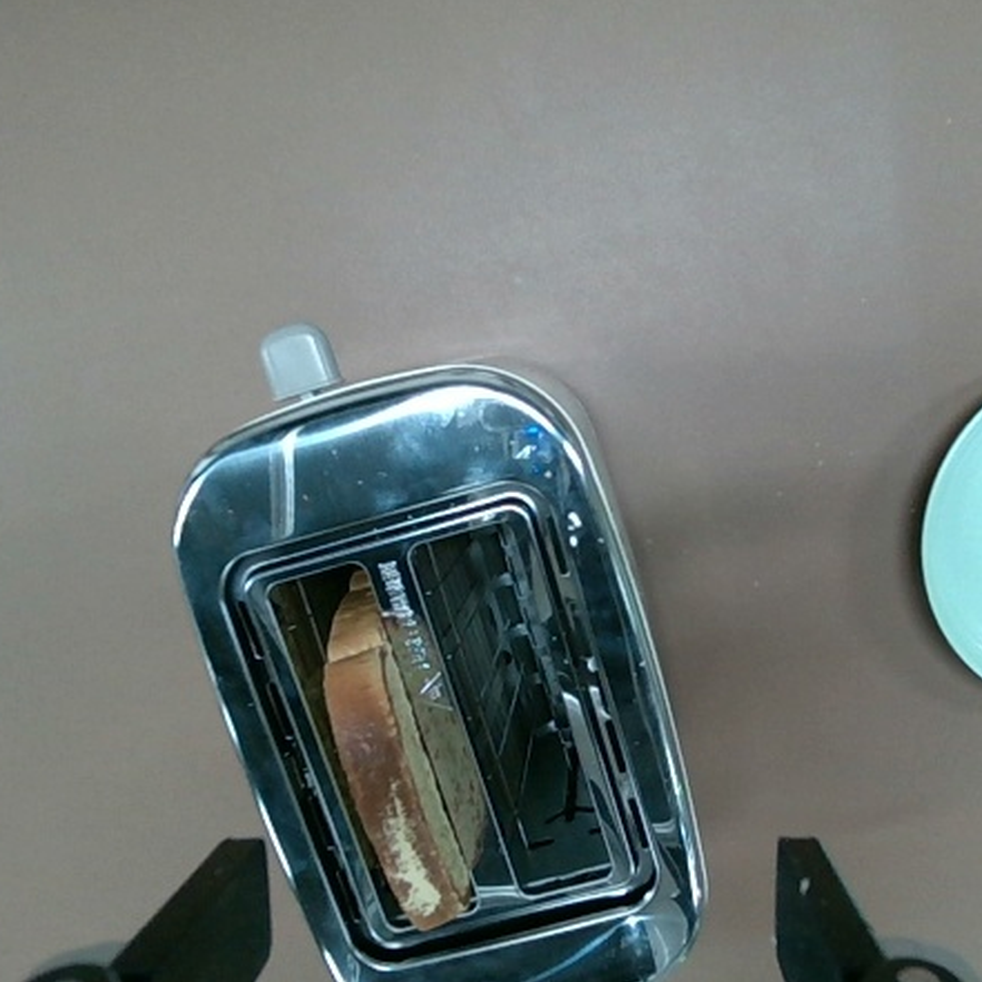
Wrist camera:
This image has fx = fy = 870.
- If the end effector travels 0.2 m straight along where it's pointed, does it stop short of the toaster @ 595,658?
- no
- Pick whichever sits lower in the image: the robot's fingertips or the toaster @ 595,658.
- the robot's fingertips
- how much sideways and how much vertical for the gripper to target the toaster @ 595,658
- 0.016 m right, then 0.006 m up
